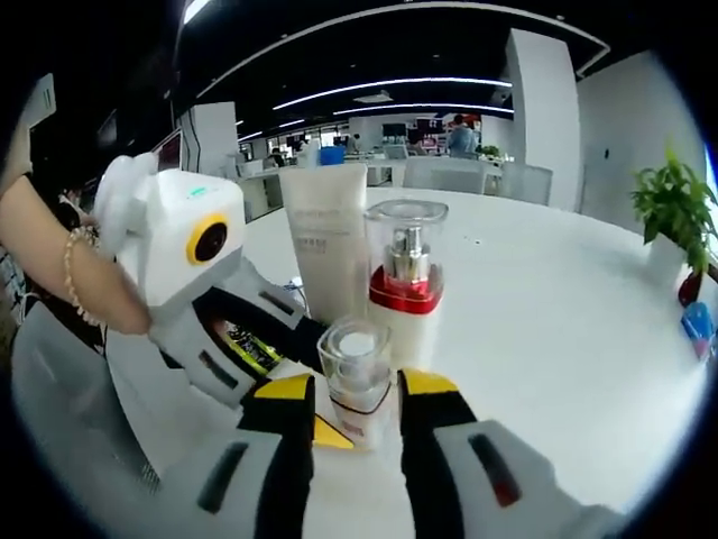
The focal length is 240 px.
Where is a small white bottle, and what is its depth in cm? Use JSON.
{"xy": [402, 227], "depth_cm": 10.7}
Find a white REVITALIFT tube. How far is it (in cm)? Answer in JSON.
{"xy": [325, 197], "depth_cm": 12.5}
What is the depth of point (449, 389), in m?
0.08
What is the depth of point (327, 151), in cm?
265.2
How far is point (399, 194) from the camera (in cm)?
89.8
